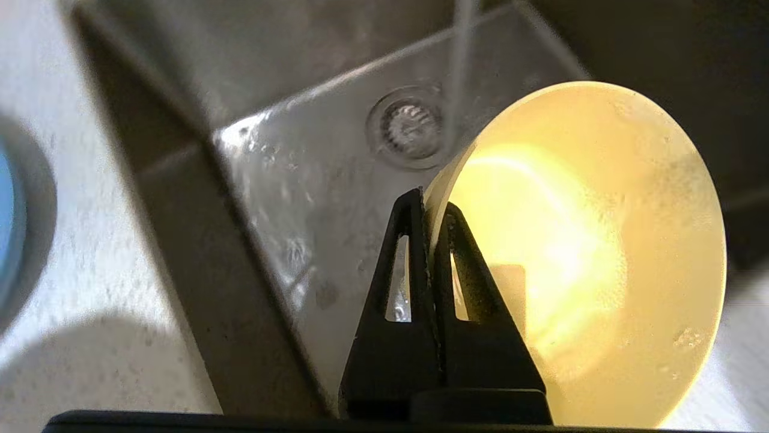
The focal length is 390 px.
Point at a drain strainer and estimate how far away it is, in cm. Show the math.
Location: (404, 118)
Edges: (399, 88), (412, 169)
Span in pixels = √((412 - 399)² + (169 - 88)²) = 82 px
True span ≈ 9.4 cm
Distance from the camera = focal length × true span / span in pixels = 390 × 9.4 / 82 = 44.7 cm
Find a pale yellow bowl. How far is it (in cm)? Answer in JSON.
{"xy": [578, 184], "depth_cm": 16.1}
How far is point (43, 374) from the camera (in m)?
0.217
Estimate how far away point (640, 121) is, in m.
0.130
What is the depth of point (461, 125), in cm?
42.7
